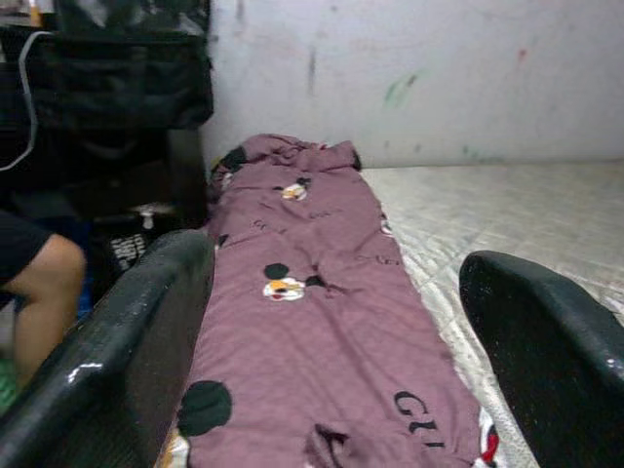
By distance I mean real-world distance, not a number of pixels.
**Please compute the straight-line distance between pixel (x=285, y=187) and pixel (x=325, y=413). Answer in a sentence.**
The straight-line distance between pixel (x=285, y=187) and pixel (x=325, y=413) is 72.4 centimetres.

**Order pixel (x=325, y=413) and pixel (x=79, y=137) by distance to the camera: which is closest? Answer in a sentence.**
Pixel (x=325, y=413) and pixel (x=79, y=137) differ in depth, and the closer of them is pixel (x=325, y=413).

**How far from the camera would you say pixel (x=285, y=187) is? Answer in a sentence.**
Relative to the camera, pixel (x=285, y=187) sits at a depth of 112.0 centimetres.

